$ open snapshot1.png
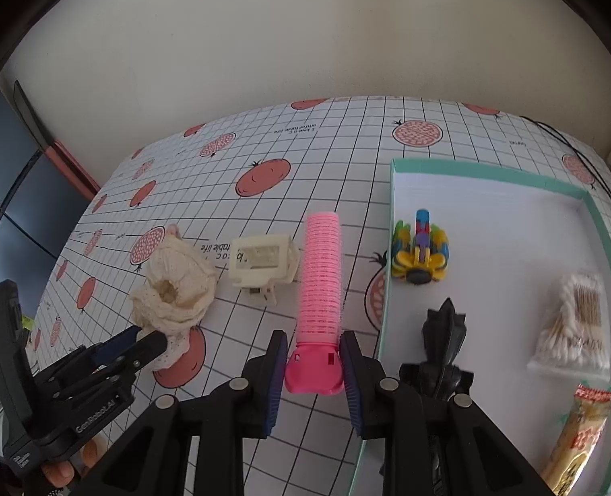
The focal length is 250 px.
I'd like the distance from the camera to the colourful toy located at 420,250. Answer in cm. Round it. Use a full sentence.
Looking through the camera, the colourful toy located at 420,250 is about 13cm away.
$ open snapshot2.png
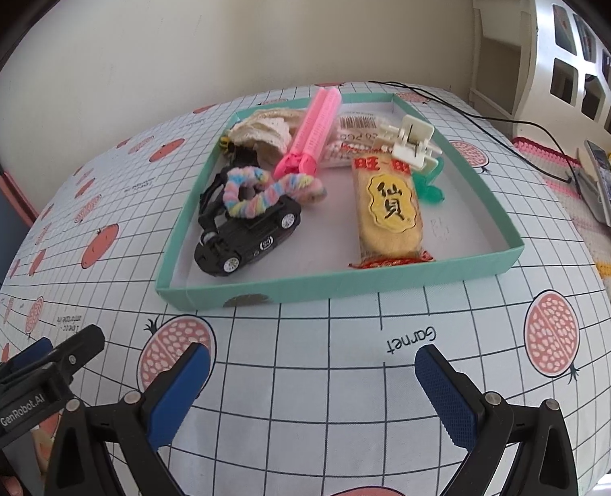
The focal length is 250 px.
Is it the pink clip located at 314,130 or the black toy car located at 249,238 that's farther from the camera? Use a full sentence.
Of the two, the pink clip located at 314,130 and the black toy car located at 249,238, the farther is the pink clip.
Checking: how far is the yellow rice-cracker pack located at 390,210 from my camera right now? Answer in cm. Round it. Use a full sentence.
From the viewpoint of this photo, the yellow rice-cracker pack located at 390,210 is 13cm away.
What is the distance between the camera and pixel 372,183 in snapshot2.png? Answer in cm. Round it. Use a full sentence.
Pixel 372,183 in snapshot2.png is at a depth of 14cm.
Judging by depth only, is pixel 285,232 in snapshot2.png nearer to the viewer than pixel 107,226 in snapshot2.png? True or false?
true
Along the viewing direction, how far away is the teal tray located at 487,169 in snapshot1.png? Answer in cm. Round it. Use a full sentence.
Relative to the camera, the teal tray located at 487,169 in snapshot1.png sits at a depth of 17cm.
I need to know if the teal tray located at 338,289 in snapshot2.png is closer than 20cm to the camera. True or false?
true
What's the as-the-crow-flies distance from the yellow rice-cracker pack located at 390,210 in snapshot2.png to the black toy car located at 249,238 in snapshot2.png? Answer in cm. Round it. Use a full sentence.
The actual distance between the yellow rice-cracker pack located at 390,210 in snapshot2.png and the black toy car located at 249,238 in snapshot2.png is close to 8cm.
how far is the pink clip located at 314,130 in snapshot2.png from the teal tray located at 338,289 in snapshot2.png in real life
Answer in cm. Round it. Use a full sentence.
The actual distance between the teal tray located at 338,289 in snapshot2.png and the pink clip located at 314,130 in snapshot2.png is close to 13cm.
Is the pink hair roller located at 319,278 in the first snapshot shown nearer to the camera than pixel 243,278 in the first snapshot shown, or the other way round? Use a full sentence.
Looking at pixel 243,278 in the first snapshot shown and the pink hair roller located at 319,278 in the first snapshot shown, what sits nearer the lens is the pink hair roller located at 319,278 in the first snapshot shown.
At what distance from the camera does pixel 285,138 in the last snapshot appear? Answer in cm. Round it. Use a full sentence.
The distance from the camera to pixel 285,138 in the last snapshot is 19cm.
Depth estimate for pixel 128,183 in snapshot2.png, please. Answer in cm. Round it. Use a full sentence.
Seen from the camera, pixel 128,183 in snapshot2.png lies at a depth of 31cm.
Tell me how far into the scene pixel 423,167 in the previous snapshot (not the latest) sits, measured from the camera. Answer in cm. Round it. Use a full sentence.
Along the camera's viewing axis, pixel 423,167 in the previous snapshot (not the latest) is 19cm out.
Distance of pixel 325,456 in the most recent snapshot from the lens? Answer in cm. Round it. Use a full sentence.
The distance from the camera to pixel 325,456 in the most recent snapshot is 8cm.
